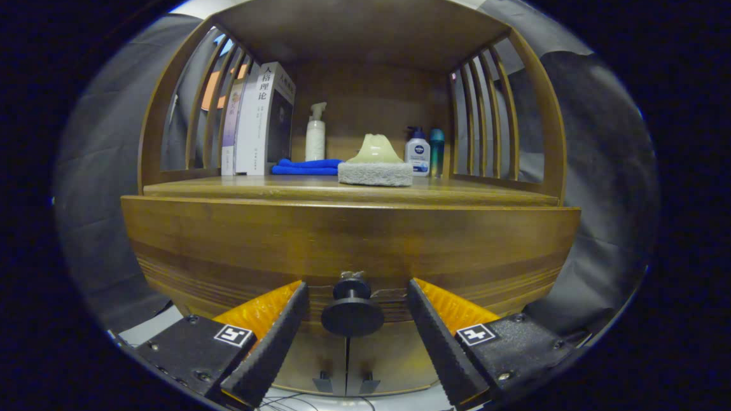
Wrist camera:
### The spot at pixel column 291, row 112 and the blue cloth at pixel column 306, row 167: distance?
approximately 225 mm

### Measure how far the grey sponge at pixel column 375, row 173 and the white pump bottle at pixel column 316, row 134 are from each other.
approximately 320 mm

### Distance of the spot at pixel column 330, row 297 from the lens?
approximately 148 mm

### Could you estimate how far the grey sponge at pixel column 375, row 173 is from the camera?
approximately 174 mm

